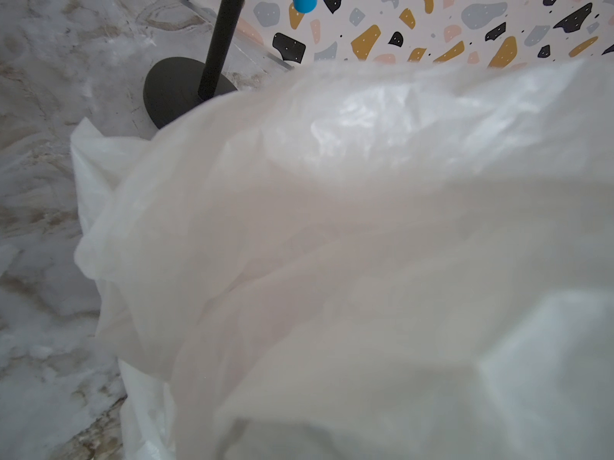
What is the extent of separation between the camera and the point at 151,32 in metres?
0.300

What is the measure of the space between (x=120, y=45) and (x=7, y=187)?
18.2cm

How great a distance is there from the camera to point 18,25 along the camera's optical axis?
22.2 centimetres

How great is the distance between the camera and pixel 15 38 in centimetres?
21.8

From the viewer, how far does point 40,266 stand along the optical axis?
0.174 m

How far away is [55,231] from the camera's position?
186mm

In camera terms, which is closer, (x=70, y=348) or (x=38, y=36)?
(x=70, y=348)

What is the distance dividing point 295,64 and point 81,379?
49.8 cm

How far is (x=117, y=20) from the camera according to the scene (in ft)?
0.920

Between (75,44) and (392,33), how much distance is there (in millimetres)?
431

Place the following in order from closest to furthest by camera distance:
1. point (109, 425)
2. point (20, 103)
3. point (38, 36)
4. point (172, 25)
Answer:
point (109, 425) < point (20, 103) < point (38, 36) < point (172, 25)

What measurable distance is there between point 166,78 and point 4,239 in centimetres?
19.7

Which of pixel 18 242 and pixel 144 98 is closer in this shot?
pixel 18 242

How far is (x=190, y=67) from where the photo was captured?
29.3cm

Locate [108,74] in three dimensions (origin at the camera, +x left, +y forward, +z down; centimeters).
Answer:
(19.9, 25.3, -14.5)

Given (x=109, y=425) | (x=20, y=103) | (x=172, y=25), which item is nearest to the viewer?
(x=109, y=425)

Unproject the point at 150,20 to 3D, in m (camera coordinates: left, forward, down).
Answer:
(0.186, 0.305, -0.231)

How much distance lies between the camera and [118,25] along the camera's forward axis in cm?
27.9

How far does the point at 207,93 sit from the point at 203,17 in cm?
15.9

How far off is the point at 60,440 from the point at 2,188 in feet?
0.555

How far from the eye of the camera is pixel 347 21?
0.420 metres

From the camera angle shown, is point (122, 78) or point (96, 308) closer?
point (96, 308)

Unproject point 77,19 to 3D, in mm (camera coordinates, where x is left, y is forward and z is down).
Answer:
(230, 256, -198)
